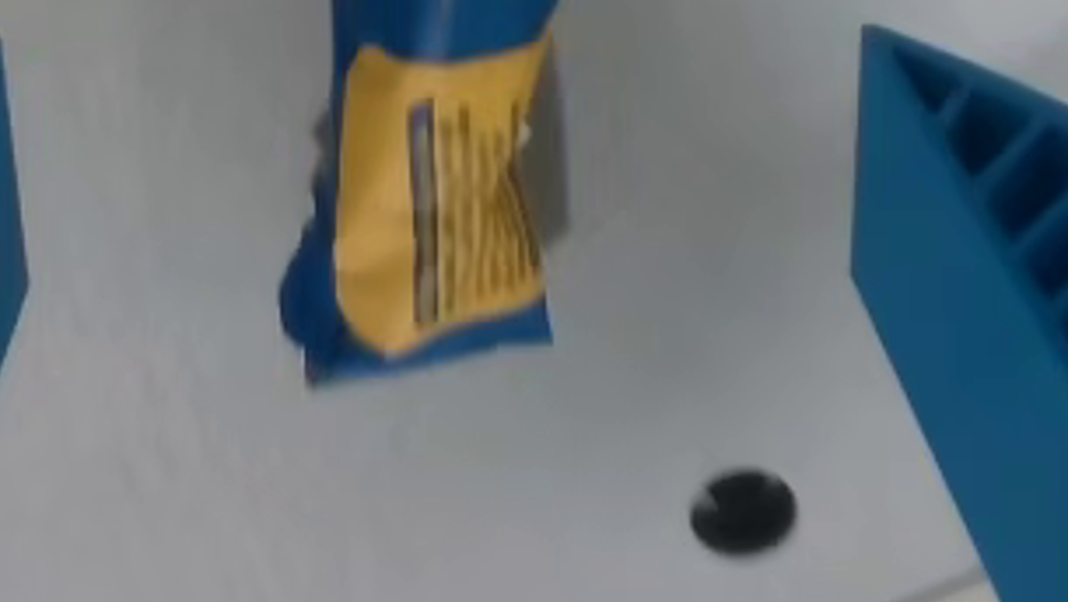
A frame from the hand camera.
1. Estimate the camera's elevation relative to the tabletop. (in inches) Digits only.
11.4
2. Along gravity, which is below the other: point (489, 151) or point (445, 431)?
point (445, 431)
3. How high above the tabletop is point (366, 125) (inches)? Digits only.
1.2
